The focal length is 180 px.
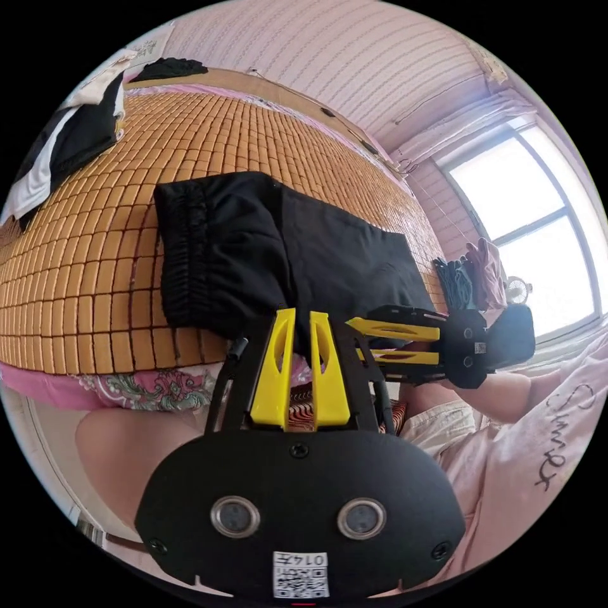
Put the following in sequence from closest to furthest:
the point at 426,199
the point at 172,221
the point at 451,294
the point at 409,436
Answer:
the point at 172,221, the point at 409,436, the point at 451,294, the point at 426,199

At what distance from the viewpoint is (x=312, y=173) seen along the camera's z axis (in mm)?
405

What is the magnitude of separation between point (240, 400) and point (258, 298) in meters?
0.120

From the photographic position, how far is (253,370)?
76 mm

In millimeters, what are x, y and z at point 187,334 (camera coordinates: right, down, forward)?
(-128, 27, 166)

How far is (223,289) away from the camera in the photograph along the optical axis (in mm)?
156

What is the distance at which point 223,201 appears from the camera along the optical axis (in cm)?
17.5

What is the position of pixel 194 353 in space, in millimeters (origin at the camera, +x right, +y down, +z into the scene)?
(-121, 47, 166)

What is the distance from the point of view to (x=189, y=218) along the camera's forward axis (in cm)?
15.0

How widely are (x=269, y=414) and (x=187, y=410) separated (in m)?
0.205

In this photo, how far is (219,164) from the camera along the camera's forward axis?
0.243 metres

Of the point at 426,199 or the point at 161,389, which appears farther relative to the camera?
the point at 426,199

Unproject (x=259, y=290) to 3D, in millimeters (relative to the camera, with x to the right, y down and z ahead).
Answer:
(-47, -19, 174)

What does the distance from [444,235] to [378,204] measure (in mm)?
1498

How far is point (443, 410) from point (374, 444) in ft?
1.374

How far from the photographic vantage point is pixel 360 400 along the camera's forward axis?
6.5 cm

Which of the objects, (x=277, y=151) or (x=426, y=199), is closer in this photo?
(x=277, y=151)

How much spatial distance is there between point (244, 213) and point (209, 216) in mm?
42

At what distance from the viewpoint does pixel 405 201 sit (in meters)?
0.886

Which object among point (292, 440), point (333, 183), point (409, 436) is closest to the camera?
point (292, 440)

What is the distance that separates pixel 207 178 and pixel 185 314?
0.577 feet

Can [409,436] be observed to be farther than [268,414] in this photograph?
Yes

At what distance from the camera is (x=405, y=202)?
0.888 meters
